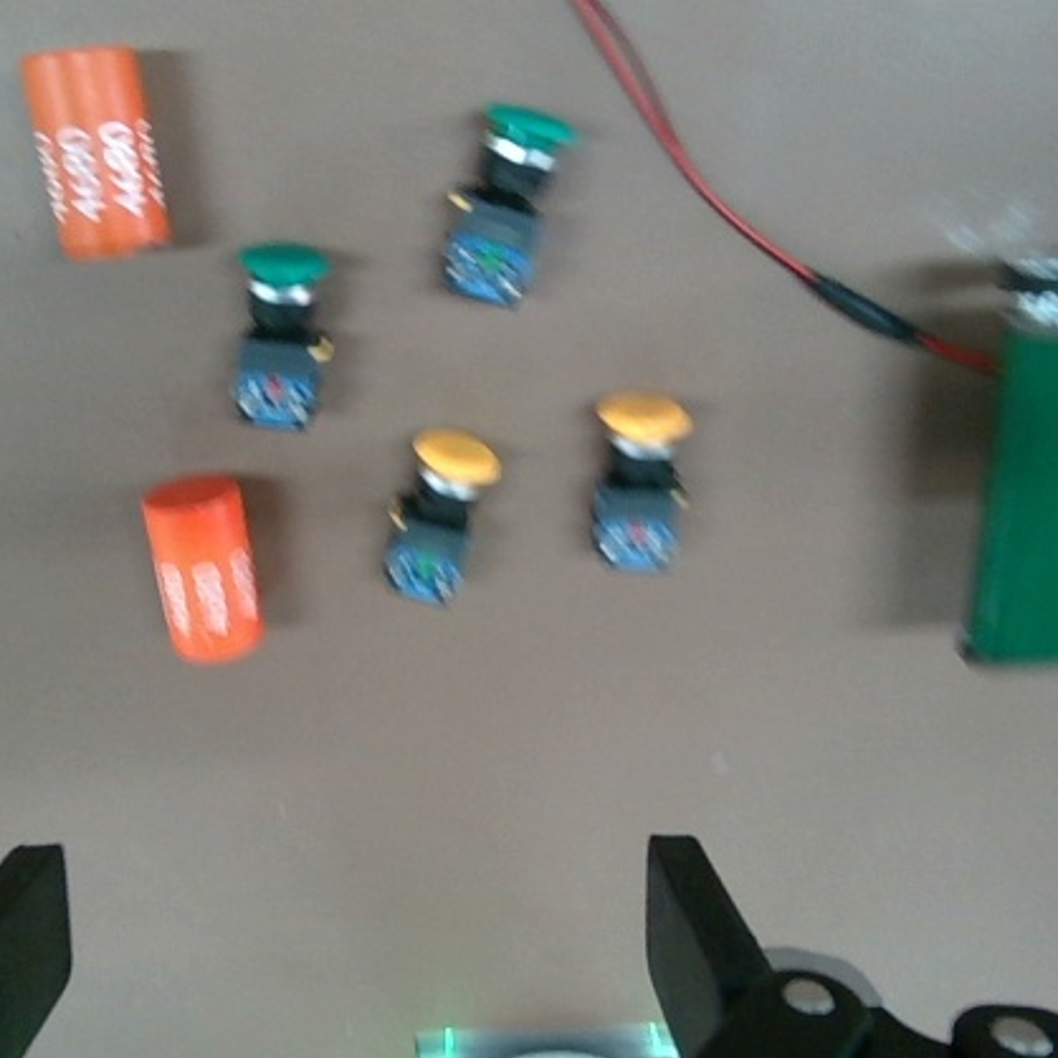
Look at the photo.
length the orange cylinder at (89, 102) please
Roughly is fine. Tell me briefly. Roughly 0.08 meters.
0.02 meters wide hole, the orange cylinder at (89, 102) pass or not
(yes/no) No.
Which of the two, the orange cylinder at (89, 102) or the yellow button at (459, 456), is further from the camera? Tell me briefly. The yellow button is farther.
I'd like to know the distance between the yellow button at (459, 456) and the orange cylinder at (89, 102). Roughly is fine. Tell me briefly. Approximately 0.21 meters.
